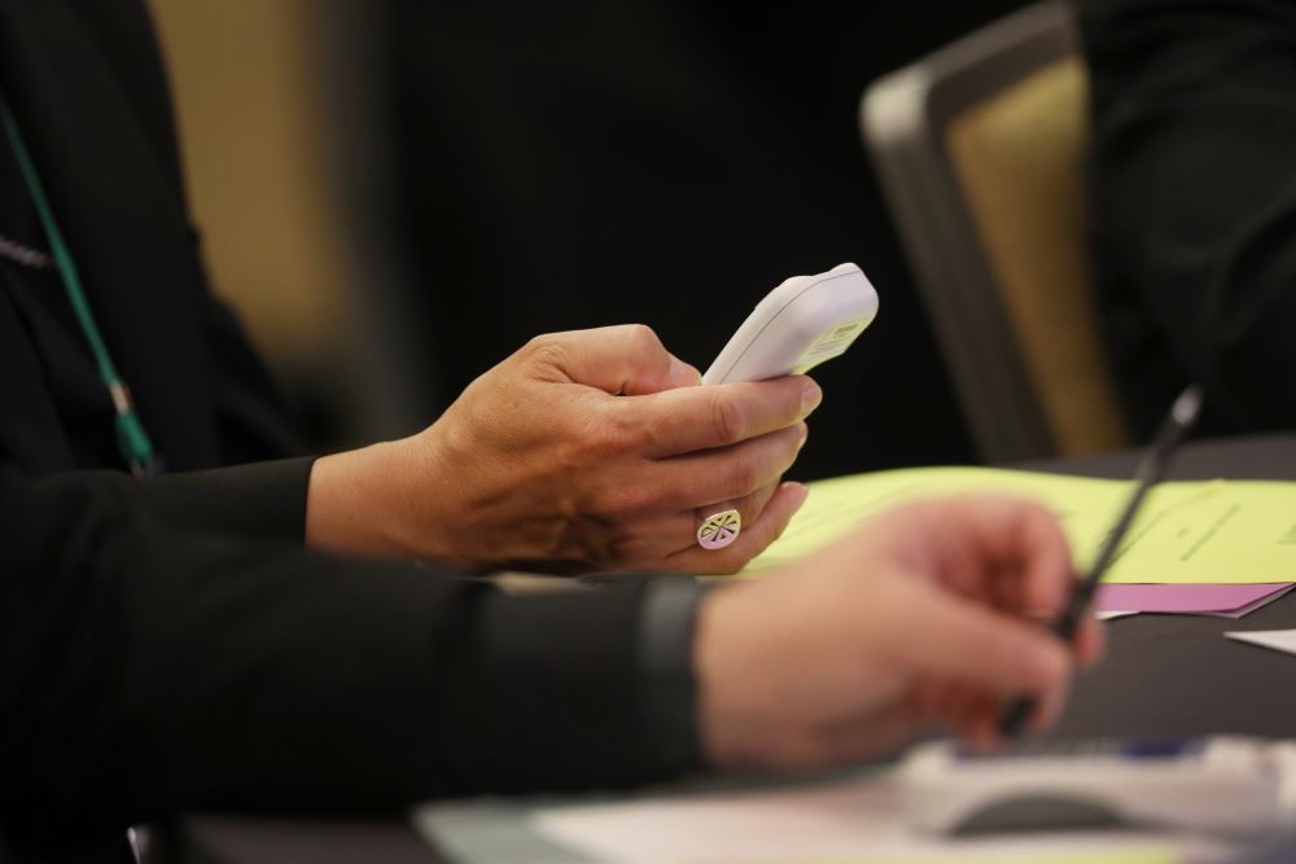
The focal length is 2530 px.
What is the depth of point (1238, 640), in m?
0.780
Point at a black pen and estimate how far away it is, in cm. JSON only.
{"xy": [1119, 533], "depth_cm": 68.6}
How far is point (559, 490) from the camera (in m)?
0.861
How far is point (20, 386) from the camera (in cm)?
95.7
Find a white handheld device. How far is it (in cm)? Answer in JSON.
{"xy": [798, 327], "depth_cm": 82.3}
